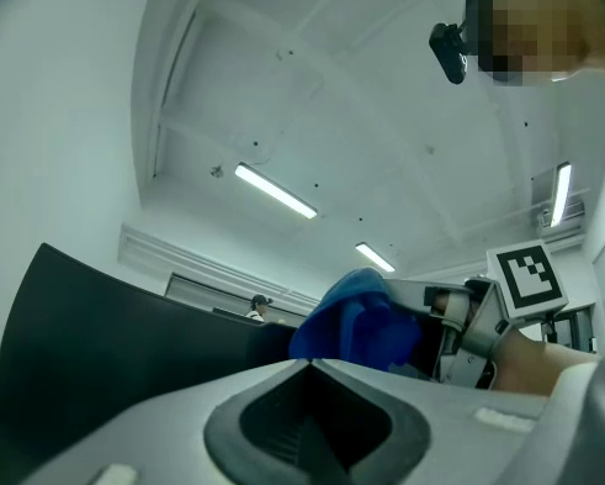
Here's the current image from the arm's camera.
* **the spot at pixel [270, 277] depth (feet):** 10.7
* **the spot at pixel [201, 180] to the spot at pixel [239, 103] straight line (feet):** 4.9
* **the spot at pixel [239, 103] z-depth (feet):** 6.4
* **the spot at pixel [227, 259] vs the spot at pixel [272, 221] nearer:** spot at pixel [227, 259]
* **the spot at pixel [323, 182] depth estimate (feet):** 9.1
